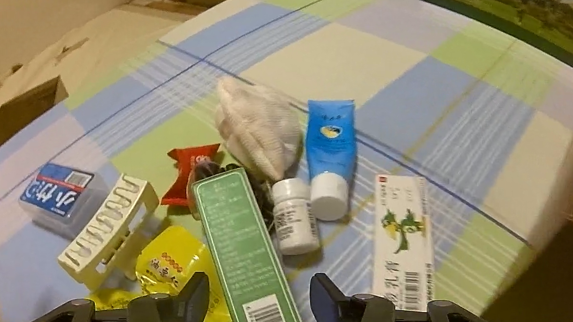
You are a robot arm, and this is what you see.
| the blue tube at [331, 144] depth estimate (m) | 0.291 |
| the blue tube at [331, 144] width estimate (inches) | 1.5 |
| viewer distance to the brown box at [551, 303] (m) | 0.120 |
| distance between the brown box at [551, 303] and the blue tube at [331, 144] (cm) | 20.9 |
